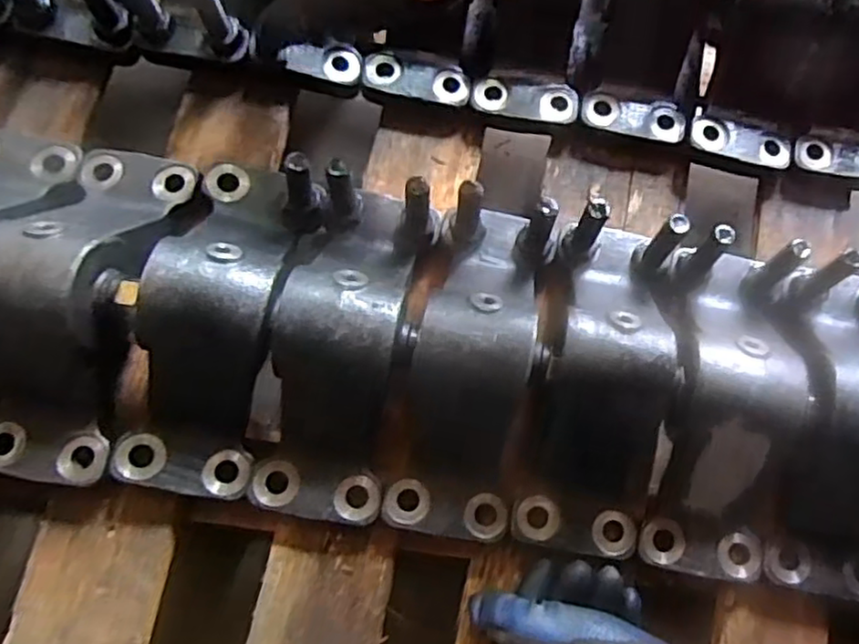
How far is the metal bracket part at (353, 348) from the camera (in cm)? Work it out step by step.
Endpoints: (346, 173), (281, 510)
Physical span ≈ 21.5 cm
Apparent span = sqrt((346 - 281)^2 + (510 - 173)^2) = 343 px
Focal length ≈ 660 px
Depth = focal length * physical span / apparent span = 660 * 21.5 / 343 = 41.4 cm
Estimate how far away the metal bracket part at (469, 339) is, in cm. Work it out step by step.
Endpoints: (478, 186), (419, 526)
Physical span ≈ 21.8 cm
Apparent span = sqrt((478 - 419)^2 + (526 - 186)^2) = 345 px
Depth = focal length * physical span / apparent span = 660 * 21.8 / 345 = 41.7 cm
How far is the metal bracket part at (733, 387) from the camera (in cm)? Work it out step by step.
Endpoints: (733, 252), (737, 579)
Physical span ≈ 21.0 cm
Apparent span = sqrt((737 - 733)^2 + (579 - 252)^2) = 327 px
Depth = focal length * physical span / apparent span = 660 * 21.0 / 327 = 42.4 cm
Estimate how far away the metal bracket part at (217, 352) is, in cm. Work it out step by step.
Endpoints: (253, 171), (164, 489)
Physical span ≈ 20.2 cm
Apparent span = sqrt((253 - 164)^2 + (489 - 171)^2) = 330 px
Depth = focal length * physical span / apparent span = 660 * 20.2 / 330 = 40.4 cm
